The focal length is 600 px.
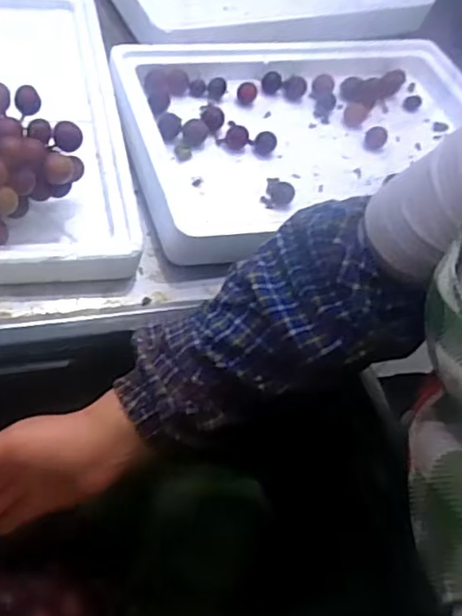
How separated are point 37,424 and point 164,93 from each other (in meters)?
0.429

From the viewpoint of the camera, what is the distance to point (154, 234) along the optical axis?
22.76 inches

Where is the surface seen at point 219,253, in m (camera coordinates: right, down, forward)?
(-0.015, -0.051, 0.553)

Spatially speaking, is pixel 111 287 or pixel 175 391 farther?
pixel 111 287

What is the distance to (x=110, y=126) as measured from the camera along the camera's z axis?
608mm

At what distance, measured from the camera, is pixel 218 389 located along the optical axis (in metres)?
0.416

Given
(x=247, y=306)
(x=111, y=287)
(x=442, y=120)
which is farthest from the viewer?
(x=442, y=120)

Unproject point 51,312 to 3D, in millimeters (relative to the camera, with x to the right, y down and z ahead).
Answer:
(-159, 3, 503)

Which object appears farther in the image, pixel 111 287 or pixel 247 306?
pixel 111 287

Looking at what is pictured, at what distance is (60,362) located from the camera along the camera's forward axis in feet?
1.697

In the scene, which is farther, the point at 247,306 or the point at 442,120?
the point at 442,120

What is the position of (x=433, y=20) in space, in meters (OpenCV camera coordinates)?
(0.279, -0.416, 0.914)

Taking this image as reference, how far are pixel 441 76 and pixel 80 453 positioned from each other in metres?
0.666

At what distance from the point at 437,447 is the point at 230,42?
56.4 centimetres

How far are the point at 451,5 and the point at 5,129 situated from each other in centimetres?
74.1

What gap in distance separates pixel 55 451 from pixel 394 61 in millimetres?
652

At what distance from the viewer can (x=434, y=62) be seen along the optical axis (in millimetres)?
812

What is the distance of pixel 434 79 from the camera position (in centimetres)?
80.3

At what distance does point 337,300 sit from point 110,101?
367 mm

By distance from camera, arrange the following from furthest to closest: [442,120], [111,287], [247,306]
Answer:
[442,120], [111,287], [247,306]

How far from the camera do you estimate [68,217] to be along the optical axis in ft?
1.774

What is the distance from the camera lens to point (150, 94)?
67.3cm

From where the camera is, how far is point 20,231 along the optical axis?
1.685 ft
